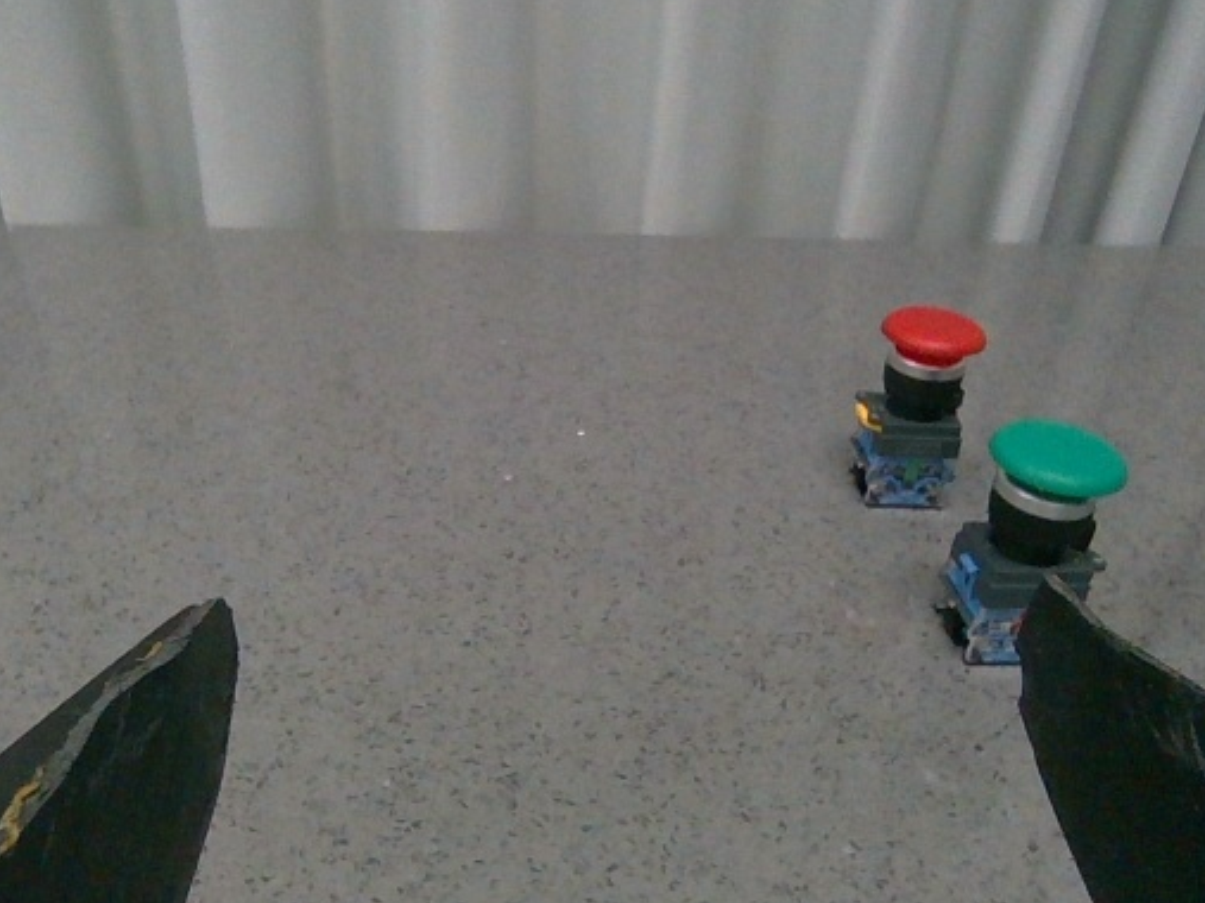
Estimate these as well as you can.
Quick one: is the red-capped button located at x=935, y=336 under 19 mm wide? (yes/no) no
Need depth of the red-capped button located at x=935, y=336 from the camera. 35.6 cm
